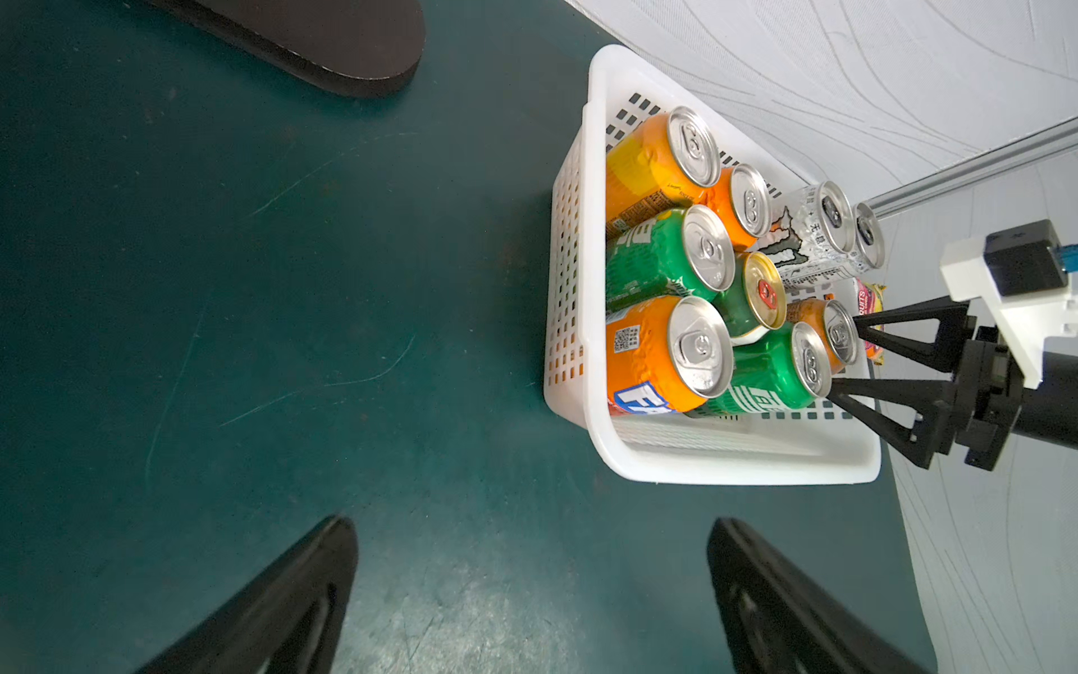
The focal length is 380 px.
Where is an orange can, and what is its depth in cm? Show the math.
Position in the image: (668, 338)
Edges: (667, 296), (672, 411)
Apparent size = √((672 - 667)² + (411 - 296)²) = 115 px
True size ≈ 6.0 cm
Distance from the camera = focal length · true size / apparent size = 380 · 6.0 / 115 = 19.8 cm
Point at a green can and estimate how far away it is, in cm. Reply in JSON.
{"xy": [671, 256], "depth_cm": 22.7}
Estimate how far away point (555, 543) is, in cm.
27.1
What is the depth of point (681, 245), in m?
0.226
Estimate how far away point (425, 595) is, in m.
0.221
